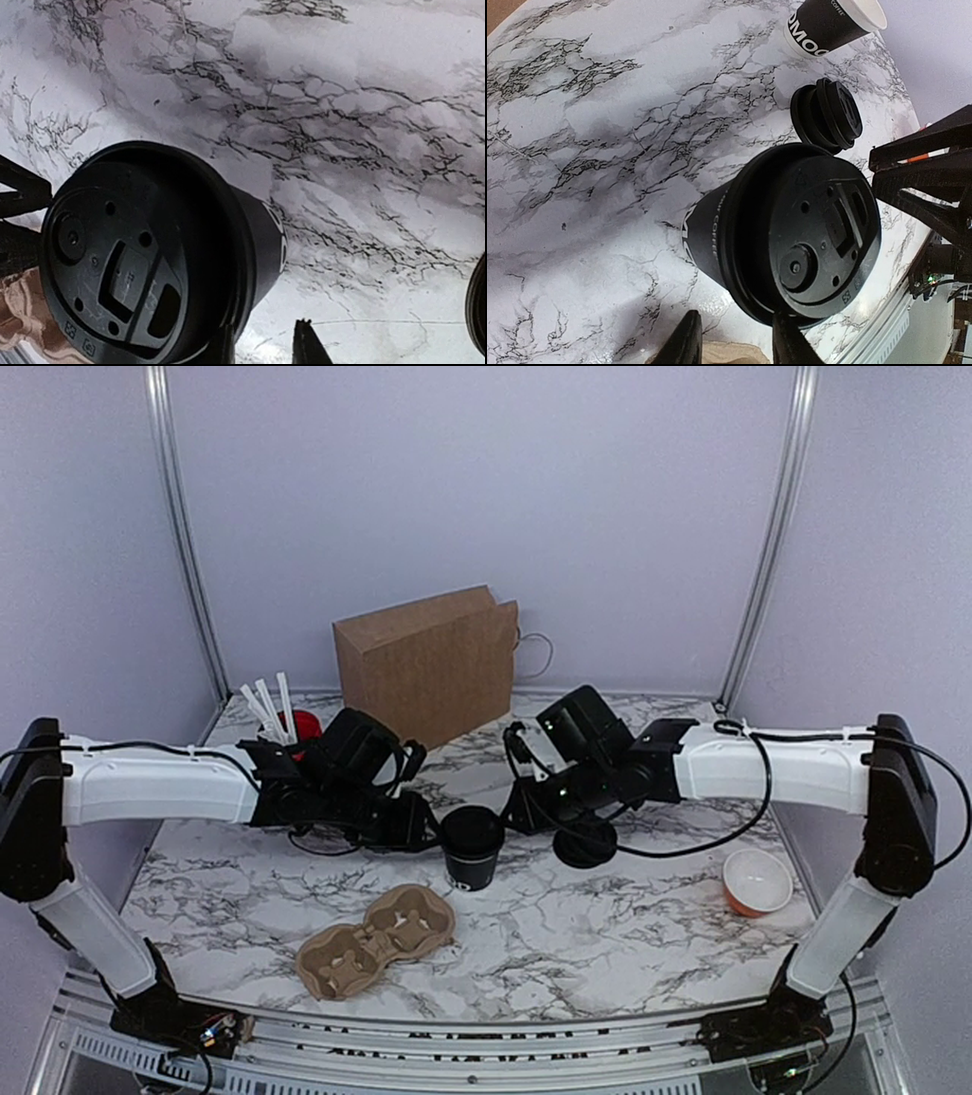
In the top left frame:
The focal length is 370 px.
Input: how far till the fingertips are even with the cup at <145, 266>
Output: approximately 17 millimeters
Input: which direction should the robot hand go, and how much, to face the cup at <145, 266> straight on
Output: 35 millimeters to the left and 13 millimeters up
